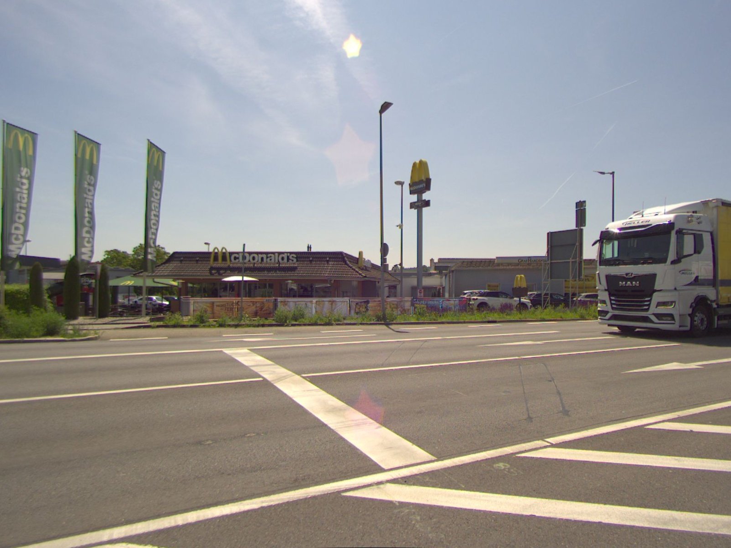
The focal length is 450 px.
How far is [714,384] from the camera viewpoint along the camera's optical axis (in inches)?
264

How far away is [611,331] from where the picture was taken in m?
14.6

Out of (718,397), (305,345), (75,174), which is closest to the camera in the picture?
(718,397)

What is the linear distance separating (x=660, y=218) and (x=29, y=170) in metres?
27.4

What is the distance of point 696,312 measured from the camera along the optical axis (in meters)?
13.0

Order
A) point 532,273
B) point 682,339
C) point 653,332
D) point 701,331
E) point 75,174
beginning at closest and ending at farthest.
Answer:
point 682,339 → point 701,331 → point 653,332 → point 75,174 → point 532,273

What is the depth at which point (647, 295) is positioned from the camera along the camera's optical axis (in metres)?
13.1

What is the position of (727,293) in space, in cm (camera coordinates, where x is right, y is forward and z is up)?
(1111, 1353, -58)

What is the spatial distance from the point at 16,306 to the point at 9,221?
13.9 feet

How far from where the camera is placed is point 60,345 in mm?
11627

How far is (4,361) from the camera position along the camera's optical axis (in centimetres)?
898

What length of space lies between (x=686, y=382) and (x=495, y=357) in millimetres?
3260

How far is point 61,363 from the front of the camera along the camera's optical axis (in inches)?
340

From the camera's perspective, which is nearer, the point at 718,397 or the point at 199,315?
the point at 718,397

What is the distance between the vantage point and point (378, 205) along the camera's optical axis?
19.2 meters

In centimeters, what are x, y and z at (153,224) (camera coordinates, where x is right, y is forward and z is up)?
(-1155, 2482, 256)

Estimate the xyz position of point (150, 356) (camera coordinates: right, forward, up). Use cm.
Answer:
(-458, 968, -168)

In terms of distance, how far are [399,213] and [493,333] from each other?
14148 millimetres

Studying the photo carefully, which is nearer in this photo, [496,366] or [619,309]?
[496,366]

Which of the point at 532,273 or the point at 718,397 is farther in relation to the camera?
the point at 532,273

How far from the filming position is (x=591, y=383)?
22.1ft

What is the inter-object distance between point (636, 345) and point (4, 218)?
2670 centimetres

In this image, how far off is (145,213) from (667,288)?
23.9 m
